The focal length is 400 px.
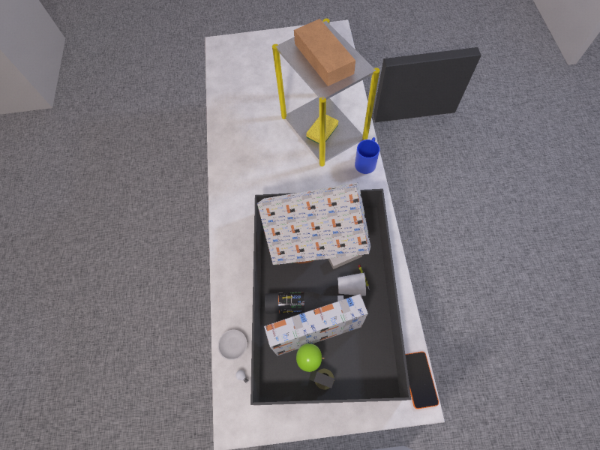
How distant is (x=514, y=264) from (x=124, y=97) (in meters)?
2.552

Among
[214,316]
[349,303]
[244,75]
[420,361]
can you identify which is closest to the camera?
[349,303]

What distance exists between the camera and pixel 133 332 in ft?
6.490

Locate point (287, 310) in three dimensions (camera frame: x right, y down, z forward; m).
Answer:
(-0.036, 0.248, 1.163)

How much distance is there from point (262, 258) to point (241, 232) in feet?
0.389

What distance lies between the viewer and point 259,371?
3.740 feet

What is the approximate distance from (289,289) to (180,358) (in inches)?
38.45

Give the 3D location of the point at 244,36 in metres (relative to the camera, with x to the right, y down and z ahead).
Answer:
(-0.240, -0.810, 1.711)

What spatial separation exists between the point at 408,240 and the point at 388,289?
38.62 inches

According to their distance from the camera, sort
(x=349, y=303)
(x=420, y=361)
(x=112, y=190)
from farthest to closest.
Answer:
1. (x=112, y=190)
2. (x=420, y=361)
3. (x=349, y=303)

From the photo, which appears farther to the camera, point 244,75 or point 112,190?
point 112,190

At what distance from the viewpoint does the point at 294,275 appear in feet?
4.114

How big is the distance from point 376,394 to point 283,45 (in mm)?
1060

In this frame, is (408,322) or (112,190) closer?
(408,322)

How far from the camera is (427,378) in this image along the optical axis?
1107 millimetres

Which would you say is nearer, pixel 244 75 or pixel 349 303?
pixel 349 303

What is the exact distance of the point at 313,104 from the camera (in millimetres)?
1526

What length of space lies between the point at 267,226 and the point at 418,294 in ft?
3.799

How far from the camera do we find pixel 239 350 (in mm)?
1165

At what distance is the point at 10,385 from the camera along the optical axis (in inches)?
74.87

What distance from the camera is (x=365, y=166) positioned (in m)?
1.354

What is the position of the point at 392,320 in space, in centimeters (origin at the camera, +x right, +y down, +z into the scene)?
(26.8, 27.6, 115.2)

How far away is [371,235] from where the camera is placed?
129.9 cm
